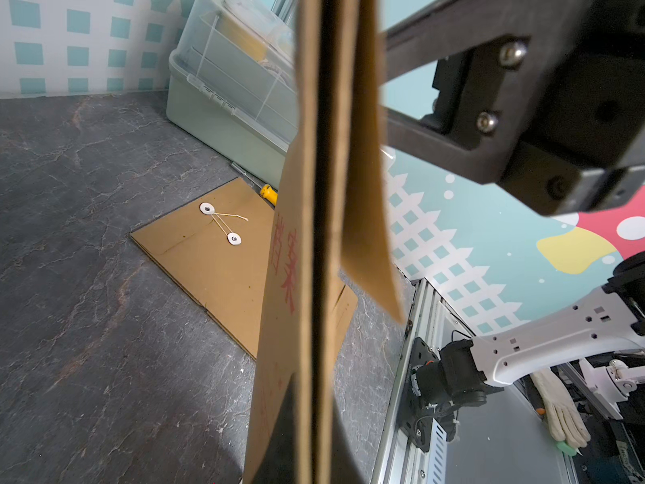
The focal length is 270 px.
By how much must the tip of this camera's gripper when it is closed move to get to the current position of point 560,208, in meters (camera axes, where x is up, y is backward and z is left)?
(0.060, -0.006, -0.091)

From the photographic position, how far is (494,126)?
105mm

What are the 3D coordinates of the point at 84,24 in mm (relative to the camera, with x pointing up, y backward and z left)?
(302, -374, 354)

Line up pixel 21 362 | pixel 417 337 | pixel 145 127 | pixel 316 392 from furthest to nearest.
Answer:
pixel 417 337, pixel 145 127, pixel 21 362, pixel 316 392

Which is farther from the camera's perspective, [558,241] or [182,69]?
[558,241]

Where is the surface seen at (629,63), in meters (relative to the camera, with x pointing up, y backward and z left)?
(0.049, -0.082, -0.089)

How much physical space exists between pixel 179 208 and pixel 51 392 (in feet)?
0.825

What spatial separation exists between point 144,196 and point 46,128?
0.478ft

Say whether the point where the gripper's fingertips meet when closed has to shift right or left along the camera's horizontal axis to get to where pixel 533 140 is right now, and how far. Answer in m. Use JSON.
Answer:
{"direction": "right", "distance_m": 0.086}

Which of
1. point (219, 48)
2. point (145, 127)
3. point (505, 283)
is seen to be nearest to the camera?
point (219, 48)

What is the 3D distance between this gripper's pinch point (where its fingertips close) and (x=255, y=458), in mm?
85

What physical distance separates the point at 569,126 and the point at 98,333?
400 millimetres

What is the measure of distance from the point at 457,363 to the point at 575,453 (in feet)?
1.968

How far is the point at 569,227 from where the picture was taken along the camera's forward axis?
602 mm

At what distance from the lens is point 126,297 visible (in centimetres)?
31.5

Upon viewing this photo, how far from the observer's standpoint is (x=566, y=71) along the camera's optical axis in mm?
95

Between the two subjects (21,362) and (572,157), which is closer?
(572,157)

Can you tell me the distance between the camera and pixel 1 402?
22.0 cm

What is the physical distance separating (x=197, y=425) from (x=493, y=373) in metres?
0.418

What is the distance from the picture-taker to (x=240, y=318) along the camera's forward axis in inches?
15.31

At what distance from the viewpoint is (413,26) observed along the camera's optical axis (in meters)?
0.095

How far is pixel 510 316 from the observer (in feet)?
2.457

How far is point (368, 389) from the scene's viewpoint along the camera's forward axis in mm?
471

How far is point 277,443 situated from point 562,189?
120 mm

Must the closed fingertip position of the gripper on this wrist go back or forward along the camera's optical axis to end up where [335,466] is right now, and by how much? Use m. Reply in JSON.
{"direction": "back", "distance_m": 0.037}

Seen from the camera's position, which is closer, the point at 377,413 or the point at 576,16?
the point at 576,16

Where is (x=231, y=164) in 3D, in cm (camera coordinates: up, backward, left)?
(15.0, -54.4, 18.9)
